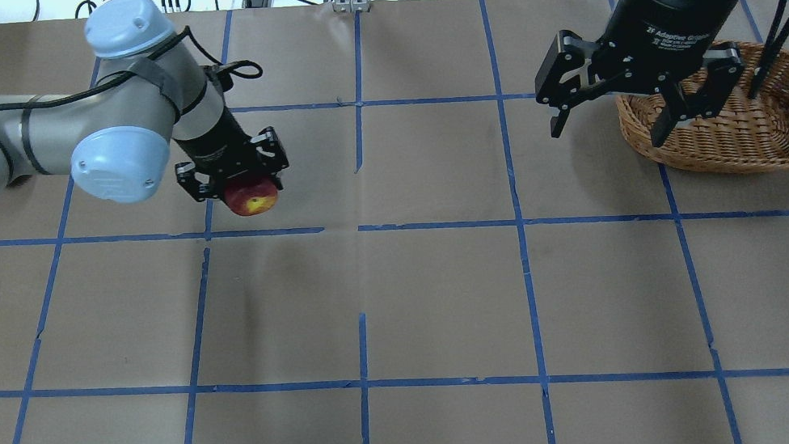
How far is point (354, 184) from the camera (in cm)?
91.3
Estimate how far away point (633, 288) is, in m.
0.825
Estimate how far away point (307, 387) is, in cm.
78.8
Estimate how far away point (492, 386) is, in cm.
77.5
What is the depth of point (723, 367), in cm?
77.0
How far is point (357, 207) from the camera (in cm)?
90.1
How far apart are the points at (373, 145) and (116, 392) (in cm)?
54.5
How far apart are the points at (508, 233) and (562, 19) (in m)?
0.455
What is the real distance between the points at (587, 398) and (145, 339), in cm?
62.9
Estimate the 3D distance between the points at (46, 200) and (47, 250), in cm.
9.4
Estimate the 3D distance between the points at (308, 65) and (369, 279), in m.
0.430
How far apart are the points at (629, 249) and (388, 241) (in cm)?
35.9
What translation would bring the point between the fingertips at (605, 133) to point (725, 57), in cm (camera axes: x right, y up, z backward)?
5.1, 4.2, 9.5
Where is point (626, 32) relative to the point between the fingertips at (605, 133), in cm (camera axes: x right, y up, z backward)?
-3.7, 5.2, 11.8
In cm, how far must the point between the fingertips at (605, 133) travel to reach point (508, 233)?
34.4
